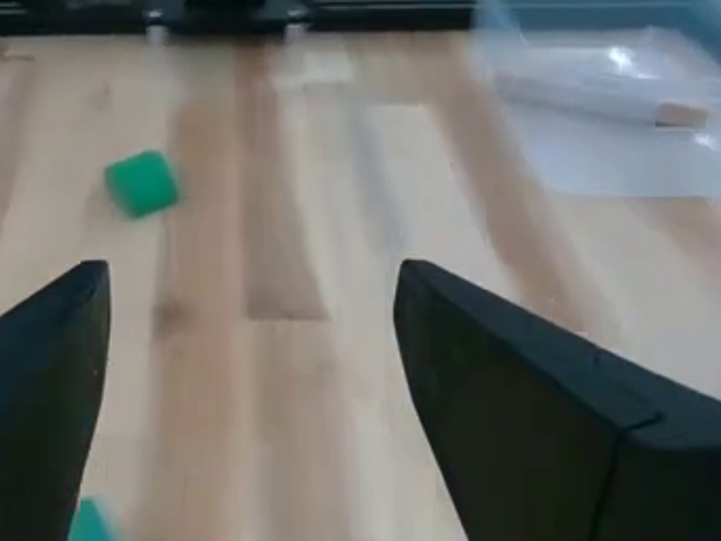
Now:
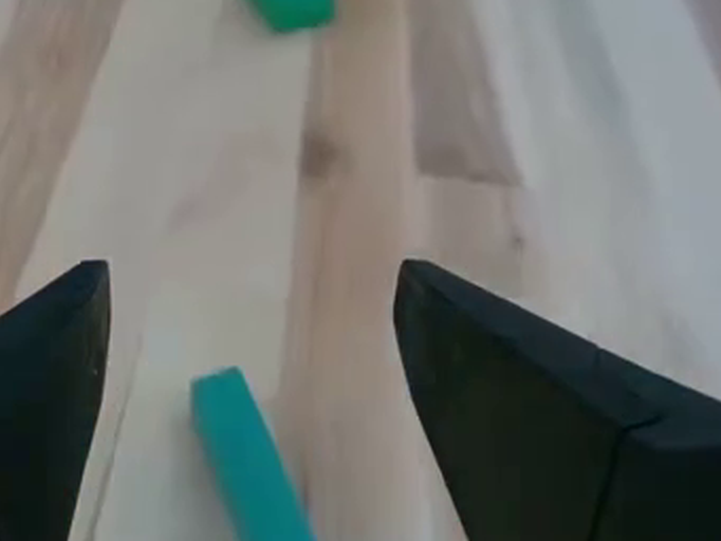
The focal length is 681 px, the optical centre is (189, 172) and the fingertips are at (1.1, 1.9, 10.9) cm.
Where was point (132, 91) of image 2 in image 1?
[17, 279]
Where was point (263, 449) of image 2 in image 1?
out of view
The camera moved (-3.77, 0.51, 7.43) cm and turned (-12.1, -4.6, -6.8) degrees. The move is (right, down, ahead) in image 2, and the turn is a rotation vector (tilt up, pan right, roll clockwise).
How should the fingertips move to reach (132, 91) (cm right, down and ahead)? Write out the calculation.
Match in image 1: (17, 279)
Lens distortion: small
Corrected for the turn = (17, 279) rotated by (12.1, 4.6, 6.8) degrees = (73, 117)
Parallax in x = 73 - 132 = -59 px
Pixels from centre = 73 - 189 = -116 px
Depth = (focal length * move right - pixels from centre * move ahead) / parallax = (681 * (-3.77) - (-116) * 7.43) / (-59) = (-2567.37 - (-861.88)) / (-59) = -1705.49 / (-59) = 28.9 cm
Right of the camera = (x - centre x) * depth / focal length = (132 - 189) * 28.9 / 681 = -2.4 cm
Down from the camera = (y - centre y) * depth / focal length = (91 - 172) * 28.9 / 681 = -3.4 cm
From the fingertips = (right, down, depth) - fingertips = (-2.4, -3.4, 28.9) - (1.1, 1.9, 10.9) = (-3.5, -5.3, 18.0) cm
Would the fingertips close on that exact spot? no
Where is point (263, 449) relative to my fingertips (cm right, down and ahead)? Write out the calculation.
Match in image 1: out of view, so can't triangulate
Depth ≈ 17.1 cm
Right of the camera = (x - centre x) * depth / focal length = (263 - 189) * 17.1 / 681 = 1.9 cm
Down from the camera = (y - centre y) * depth / focal length = (449 - 172) * 17.1 / 681 = 7.0 cm
From the fingertips = (right, down, depth) - fingertips = (1.9, 7.0, 17.1) - (1.1, 1.9, 10.9) = (0.8, 5.1, 6.2) cm
Would the fingertips close on that exact spot? no
